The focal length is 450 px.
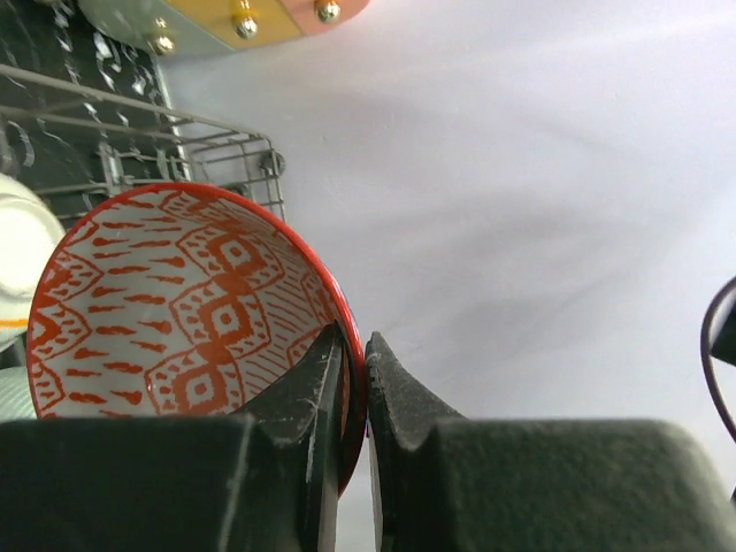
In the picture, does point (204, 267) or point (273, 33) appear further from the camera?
point (273, 33)

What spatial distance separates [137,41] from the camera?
402mm

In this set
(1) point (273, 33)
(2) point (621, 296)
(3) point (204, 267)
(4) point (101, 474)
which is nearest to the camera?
(4) point (101, 474)

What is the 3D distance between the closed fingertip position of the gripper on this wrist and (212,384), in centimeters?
6.3

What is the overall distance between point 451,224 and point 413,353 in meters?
0.179

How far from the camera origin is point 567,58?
0.480 m

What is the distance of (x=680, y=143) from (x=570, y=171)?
10.8cm

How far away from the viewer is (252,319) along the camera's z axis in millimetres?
165

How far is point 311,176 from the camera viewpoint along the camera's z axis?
554 millimetres

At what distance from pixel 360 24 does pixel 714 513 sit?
0.554m

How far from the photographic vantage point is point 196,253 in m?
0.156

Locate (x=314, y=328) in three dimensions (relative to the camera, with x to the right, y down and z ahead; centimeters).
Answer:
(-1.6, 1.7, 15.7)

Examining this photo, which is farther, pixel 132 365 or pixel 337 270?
pixel 337 270

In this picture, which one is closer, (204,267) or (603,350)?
(204,267)

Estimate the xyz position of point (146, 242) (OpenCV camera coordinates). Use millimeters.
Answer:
(-72, -13, 152)

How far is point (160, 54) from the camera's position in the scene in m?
0.439

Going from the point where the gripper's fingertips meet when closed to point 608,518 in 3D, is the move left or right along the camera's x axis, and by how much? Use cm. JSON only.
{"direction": "right", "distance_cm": 1.8}

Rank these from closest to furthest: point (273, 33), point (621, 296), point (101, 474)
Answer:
point (101, 474) < point (273, 33) < point (621, 296)

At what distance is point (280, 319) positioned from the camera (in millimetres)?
162

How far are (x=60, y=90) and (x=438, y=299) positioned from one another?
44.1cm

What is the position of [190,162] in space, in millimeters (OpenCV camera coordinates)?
(-191, -131, 505)

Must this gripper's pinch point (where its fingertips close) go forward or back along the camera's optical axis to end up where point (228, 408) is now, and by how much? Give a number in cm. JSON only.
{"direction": "forward", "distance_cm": 2.2}

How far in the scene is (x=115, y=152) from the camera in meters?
0.389

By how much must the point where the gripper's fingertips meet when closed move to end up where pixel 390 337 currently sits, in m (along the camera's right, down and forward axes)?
(0.043, 0.058, 0.451)

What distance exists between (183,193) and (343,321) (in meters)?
0.063

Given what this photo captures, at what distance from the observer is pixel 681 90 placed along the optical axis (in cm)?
45.7

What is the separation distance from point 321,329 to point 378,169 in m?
0.416
